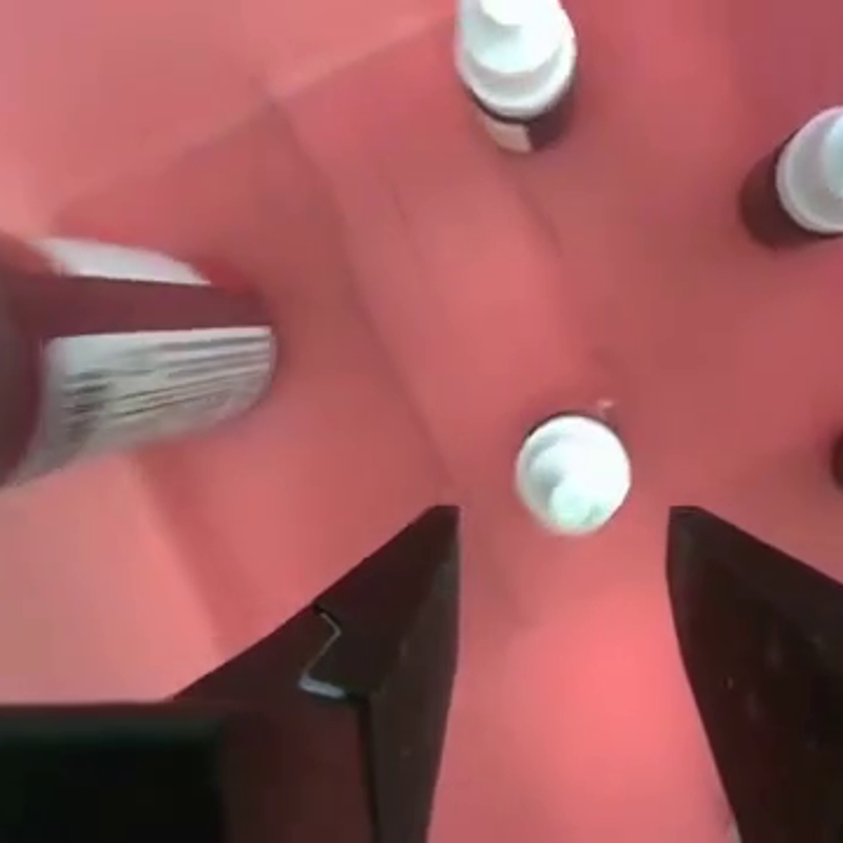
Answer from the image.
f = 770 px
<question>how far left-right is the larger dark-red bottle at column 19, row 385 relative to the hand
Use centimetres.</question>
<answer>Measured sideways from the fingers, the position of the larger dark-red bottle at column 19, row 385 is 6.5 cm left.</answer>
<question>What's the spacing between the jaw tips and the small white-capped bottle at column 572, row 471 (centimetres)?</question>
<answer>Distance from the claw tips to the small white-capped bottle at column 572, row 471 is estimated at 1.1 cm.</answer>
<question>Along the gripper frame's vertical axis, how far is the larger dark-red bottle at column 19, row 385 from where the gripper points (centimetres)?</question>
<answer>In the wrist view, the vertical jog that puts the tool tip in line with the larger dark-red bottle at column 19, row 385 is 2.9 cm up.</answer>
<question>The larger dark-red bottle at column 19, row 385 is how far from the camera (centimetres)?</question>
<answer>The camera is separated from the larger dark-red bottle at column 19, row 385 by 8.4 cm.</answer>
